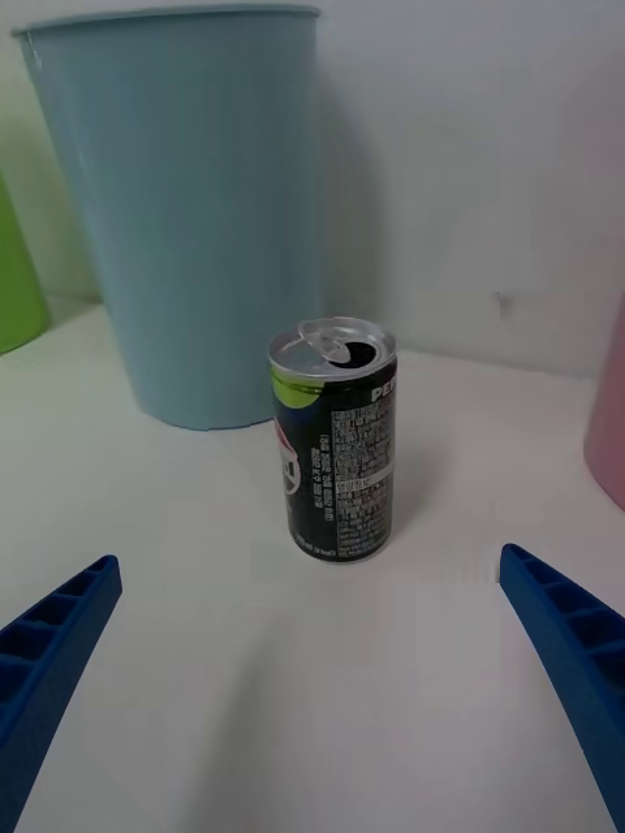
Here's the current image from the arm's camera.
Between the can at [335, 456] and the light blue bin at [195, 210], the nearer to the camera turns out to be the can.
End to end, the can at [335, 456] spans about 11.1cm.
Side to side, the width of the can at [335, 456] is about 4.9cm.
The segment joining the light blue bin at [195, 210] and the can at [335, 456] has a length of 15.2cm.
